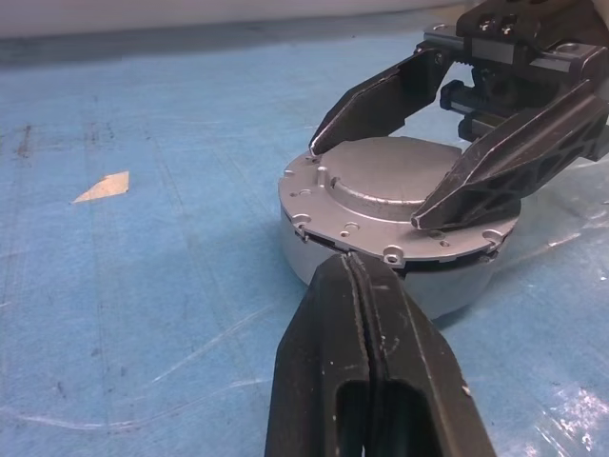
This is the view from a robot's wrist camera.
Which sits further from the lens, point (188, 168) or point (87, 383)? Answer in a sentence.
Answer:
Out of point (87, 383) and point (188, 168), the one further from the camera is point (188, 168).
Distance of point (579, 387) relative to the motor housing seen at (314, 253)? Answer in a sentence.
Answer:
In the real scene, the motor housing seen at (314, 253) and point (579, 387) are separated by 10.9cm, point to point.
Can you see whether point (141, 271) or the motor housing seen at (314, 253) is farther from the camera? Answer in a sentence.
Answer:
Of point (141, 271) and the motor housing seen at (314, 253), the one sitting further away is point (141, 271).
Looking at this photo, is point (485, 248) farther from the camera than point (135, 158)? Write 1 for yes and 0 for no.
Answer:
0
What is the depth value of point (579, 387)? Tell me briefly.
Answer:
Along the camera's viewing axis, point (579, 387) is 13.6cm out.
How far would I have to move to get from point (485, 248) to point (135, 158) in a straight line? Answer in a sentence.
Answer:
A straight line from point (485, 248) to point (135, 158) would be 21.9cm long.
